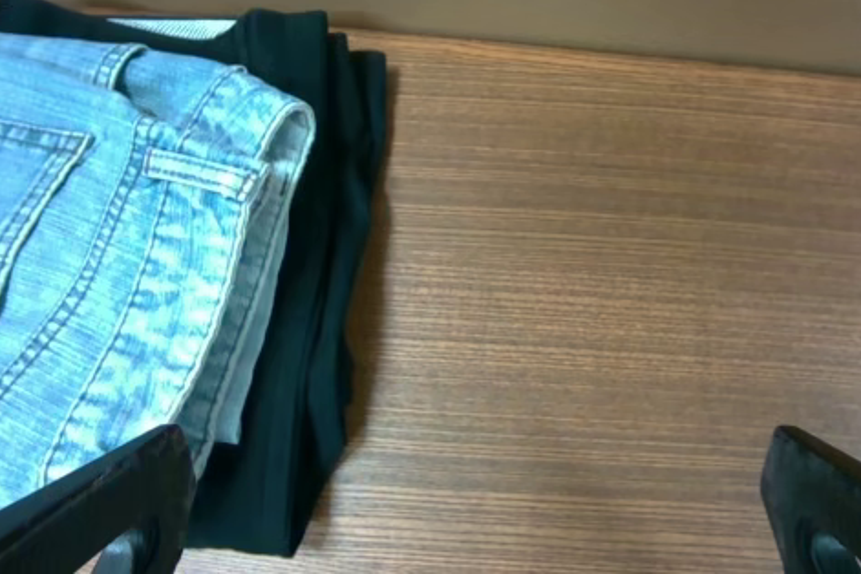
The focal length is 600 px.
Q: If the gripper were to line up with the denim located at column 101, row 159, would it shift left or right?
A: The side of the gripper that the denim located at column 101, row 159 is on is the left.
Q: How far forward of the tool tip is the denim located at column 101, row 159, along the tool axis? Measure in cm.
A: The remaining forward travel before the fingers are even with the denim located at column 101, row 159 is 17.9 centimeters.
